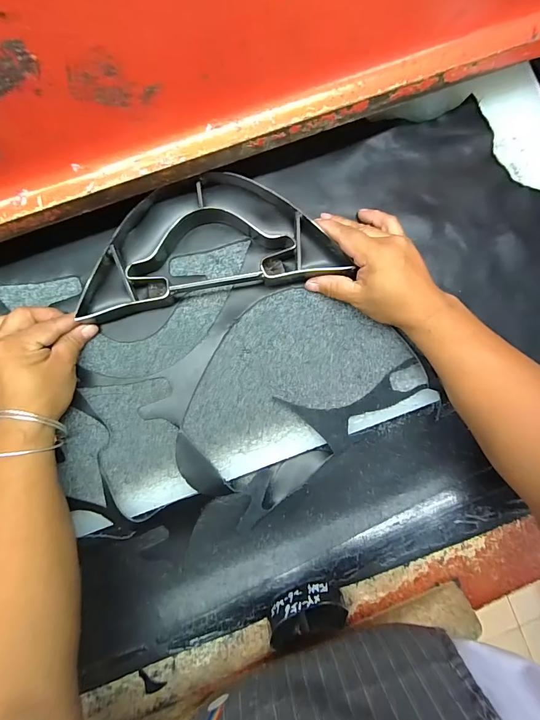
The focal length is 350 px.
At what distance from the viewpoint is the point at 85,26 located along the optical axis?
0.208 metres

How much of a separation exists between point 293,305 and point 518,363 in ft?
0.696

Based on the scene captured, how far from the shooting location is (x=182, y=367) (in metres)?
0.366

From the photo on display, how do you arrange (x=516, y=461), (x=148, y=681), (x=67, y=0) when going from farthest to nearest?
(x=148, y=681), (x=516, y=461), (x=67, y=0)

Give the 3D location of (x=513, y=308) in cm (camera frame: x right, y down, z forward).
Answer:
(26.5, -5.6, 37.9)

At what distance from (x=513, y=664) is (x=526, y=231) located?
39.5 cm

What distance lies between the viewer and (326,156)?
390mm

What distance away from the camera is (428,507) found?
1.249 feet

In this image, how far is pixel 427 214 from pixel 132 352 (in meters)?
0.357

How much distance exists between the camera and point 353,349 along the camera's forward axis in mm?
372

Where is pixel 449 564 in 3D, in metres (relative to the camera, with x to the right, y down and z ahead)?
(0.191, 0.217, 0.370)

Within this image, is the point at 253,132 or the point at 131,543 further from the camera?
the point at 131,543

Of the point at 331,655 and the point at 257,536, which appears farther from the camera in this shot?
the point at 257,536

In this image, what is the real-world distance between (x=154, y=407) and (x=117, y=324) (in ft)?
0.318

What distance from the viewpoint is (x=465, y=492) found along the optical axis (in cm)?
38.3

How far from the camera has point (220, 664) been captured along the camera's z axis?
35.3 cm

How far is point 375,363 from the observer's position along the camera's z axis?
37.1cm

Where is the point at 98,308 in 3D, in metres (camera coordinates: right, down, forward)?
(-0.174, -0.053, 0.354)

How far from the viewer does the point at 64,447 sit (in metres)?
0.350

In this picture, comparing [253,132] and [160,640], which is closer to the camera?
[253,132]

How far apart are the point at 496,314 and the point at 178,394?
13.88 inches

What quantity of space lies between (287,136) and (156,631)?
50.5 cm

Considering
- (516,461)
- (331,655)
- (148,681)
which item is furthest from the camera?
(148,681)
